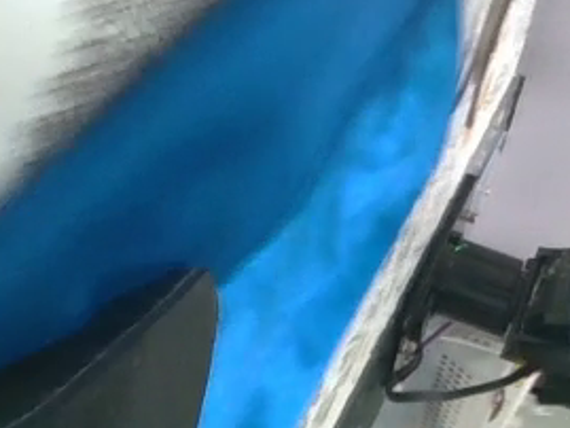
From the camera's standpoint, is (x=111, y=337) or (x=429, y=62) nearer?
(x=111, y=337)

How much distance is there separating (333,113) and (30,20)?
9.3 cm

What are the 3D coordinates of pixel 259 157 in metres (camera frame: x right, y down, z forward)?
(-0.004, -0.010, 0.154)

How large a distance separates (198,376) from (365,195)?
0.13 metres

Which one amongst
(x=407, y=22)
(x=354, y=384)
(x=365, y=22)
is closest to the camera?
(x=365, y=22)

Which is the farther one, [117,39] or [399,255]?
[399,255]

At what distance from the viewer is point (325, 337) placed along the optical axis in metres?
0.27

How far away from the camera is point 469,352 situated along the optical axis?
66.0cm

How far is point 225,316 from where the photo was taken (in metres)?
0.19

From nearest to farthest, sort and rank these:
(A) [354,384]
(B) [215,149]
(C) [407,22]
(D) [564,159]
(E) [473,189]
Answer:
(B) [215,149], (C) [407,22], (A) [354,384], (E) [473,189], (D) [564,159]

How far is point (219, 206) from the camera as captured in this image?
0.15 metres

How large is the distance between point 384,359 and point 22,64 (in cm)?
46.3

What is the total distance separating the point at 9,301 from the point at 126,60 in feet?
0.12

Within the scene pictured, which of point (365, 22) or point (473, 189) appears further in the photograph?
point (473, 189)

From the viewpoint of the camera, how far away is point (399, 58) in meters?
0.26

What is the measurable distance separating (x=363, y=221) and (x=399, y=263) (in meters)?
0.19

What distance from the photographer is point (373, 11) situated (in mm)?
183

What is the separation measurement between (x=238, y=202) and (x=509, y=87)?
662mm

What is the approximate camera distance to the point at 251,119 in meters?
0.15

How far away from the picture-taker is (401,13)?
213mm

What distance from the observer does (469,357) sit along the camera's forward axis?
663 mm

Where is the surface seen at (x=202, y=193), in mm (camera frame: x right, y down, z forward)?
(-13, -3, 140)

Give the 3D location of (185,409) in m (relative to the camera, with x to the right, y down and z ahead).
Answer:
(-0.015, 0.031, 0.134)
